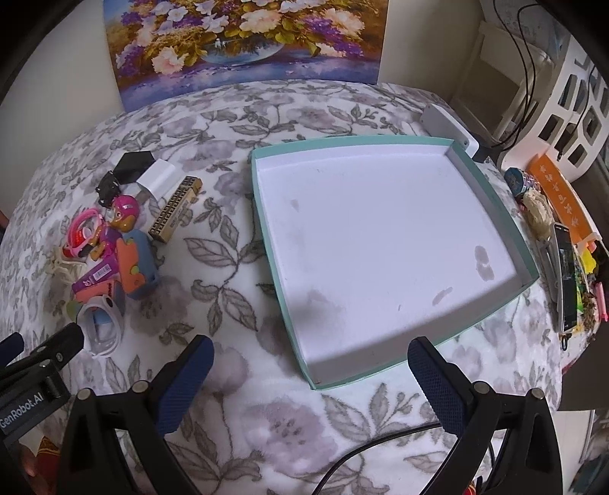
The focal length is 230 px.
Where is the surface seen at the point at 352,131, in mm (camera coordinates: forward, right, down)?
(288, 63, -195)

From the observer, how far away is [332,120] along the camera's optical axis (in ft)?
0.971

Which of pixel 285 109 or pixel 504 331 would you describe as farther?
pixel 285 109

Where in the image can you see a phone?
[565,274]

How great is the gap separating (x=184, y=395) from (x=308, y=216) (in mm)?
185

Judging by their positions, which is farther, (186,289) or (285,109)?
(285,109)

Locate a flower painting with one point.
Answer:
(244, 38)

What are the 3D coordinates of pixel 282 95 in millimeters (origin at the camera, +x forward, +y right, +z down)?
(323, -44, -299)

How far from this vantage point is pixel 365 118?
0.305 metres

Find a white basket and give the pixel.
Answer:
[575,107]

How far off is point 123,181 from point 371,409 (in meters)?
0.393

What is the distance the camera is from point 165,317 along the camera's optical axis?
0.177 metres

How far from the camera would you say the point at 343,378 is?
16.5 cm

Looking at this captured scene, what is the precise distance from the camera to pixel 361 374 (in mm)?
163

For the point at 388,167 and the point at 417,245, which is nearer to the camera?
the point at 417,245

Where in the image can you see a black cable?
(359,449)

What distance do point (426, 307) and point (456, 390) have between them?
139mm

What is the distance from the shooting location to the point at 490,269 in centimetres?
20.8

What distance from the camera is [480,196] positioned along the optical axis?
0.245 meters

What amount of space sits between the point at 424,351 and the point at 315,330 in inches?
4.05

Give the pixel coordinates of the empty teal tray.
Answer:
(267, 213)

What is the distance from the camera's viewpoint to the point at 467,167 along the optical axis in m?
0.253
